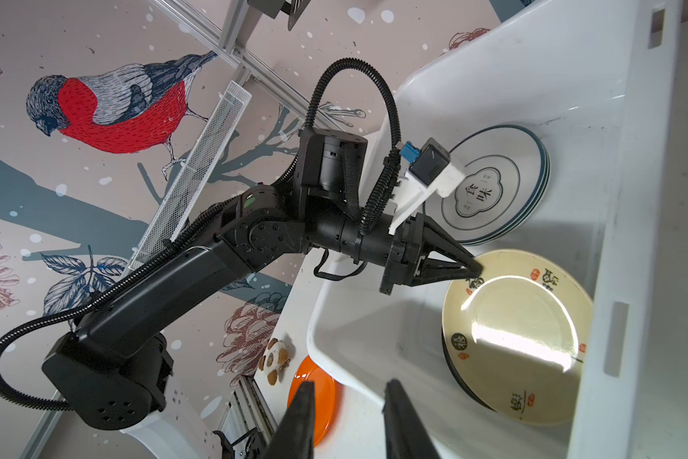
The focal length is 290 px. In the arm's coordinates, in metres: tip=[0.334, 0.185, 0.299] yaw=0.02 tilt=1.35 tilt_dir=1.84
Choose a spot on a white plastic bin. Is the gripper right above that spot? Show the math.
White plastic bin: at (570, 72)
Spot straight below the gripper: (528, 448)
Error right in the picture ≈ 0.167 m
Error up in the picture ≈ 0.331 m
Picture right, in the arm's axes = (cos(yaw), sin(yaw)) = (cos(0.02), sin(0.02)) = (1.000, 0.020)
Picture up, in the arm's axes = (-sin(yaw), cos(yaw)) = (-0.020, 1.000)
Move = error right * picture right + error up * picture up = 0.167 * (1.000, 0.020) + 0.331 * (-0.020, 1.000) = (0.160, 0.334) m
Target = tip + move = (0.334, 0.185) + (0.160, 0.334) = (0.494, 0.519) m
Distance to move = sqrt(0.160^2 + 0.334^2) = 0.370 m
Lined up (within 0.02 m)? 0.370 >= 0.02, so no
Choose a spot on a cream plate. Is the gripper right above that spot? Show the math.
Cream plate: at (516, 316)
Spot straight below the gripper: (528, 448)
Error right in the picture ≈ -0.006 m
Error up in the picture ≈ 0.118 m
Picture right, in the arm's axes = (cos(yaw), sin(yaw)) = (cos(0.02), sin(0.02)) = (1.000, 0.020)
Picture up, in the arm's axes = (-sin(yaw), cos(yaw)) = (-0.020, 1.000)
Move = error right * picture right + error up * picture up = -0.006 * (1.000, 0.020) + 0.118 * (-0.020, 1.000) = (-0.008, 0.118) m
Target = tip + move = (0.334, 0.185) + (-0.008, 0.118) = (0.326, 0.303) m
Distance to move = sqrt((-0.008)^2 + 0.118^2) = 0.118 m
Lined up (within 0.02 m)? 0.118 >= 0.02, so no
